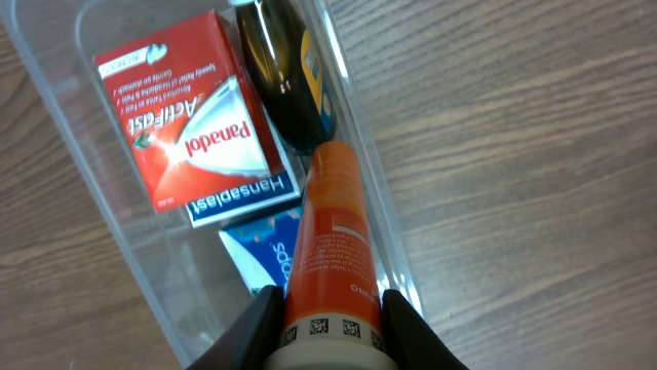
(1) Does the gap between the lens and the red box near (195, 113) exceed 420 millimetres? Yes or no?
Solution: No.
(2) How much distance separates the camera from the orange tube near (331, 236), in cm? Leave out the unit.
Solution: 10.2
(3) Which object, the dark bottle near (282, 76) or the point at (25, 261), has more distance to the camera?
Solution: point at (25, 261)
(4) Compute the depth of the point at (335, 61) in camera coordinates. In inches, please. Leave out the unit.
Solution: 9.3
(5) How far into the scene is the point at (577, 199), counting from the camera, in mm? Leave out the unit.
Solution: 263
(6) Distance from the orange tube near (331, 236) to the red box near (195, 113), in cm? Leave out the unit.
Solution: 11.2
